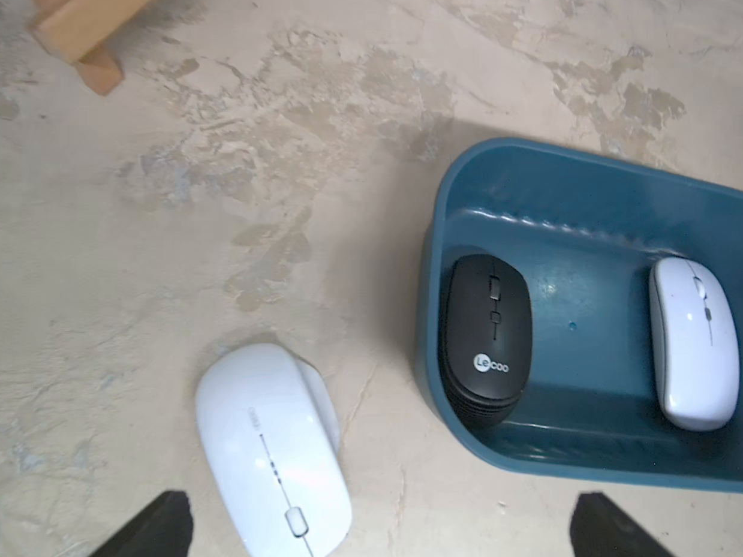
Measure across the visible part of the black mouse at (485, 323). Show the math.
Real size ≈ 9.6 cm
Edge pixels: (485, 255), (485, 426)
Apparent size = 426 − 255 = 171 px
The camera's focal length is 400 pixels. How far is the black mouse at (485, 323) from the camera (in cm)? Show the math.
Depth = focal length × real size / apparent size = 400 × 9.6 / 171 = 22.5 cm
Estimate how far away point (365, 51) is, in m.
0.294
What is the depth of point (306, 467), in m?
0.197
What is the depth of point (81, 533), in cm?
19.7
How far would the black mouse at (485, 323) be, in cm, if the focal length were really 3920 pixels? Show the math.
Depth = focal length × real size / apparent size = 3920 × 9.6 / 171 = 220.1 cm
